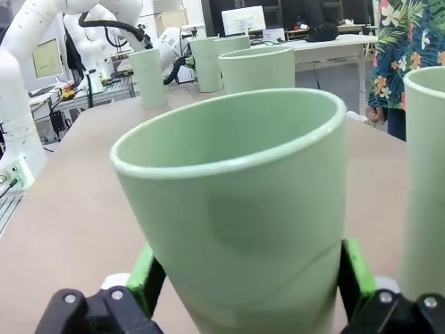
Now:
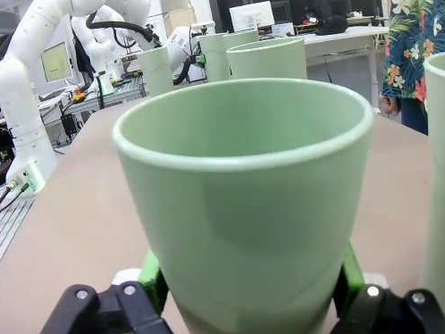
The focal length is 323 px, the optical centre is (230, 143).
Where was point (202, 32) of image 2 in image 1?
[192, 34]
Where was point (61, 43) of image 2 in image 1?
[52, 39]
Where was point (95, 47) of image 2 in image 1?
[86, 45]
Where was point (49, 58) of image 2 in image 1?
[40, 54]
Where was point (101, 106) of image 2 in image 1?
[90, 105]
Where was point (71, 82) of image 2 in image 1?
[61, 79]
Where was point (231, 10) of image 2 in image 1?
[223, 13]
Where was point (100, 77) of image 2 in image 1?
[90, 75]
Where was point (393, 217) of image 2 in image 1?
[374, 221]
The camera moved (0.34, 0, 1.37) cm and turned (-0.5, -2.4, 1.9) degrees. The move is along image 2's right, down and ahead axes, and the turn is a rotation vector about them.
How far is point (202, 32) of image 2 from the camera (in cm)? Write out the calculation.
Match in image 1: (192, 34)
Lens distortion: too large to triangulate
Depth by eye ≈ 103.3 cm
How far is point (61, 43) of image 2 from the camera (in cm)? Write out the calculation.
Match in image 1: (52, 39)
Lens distortion: too large to triangulate
Depth by eye ≈ 274.5 cm
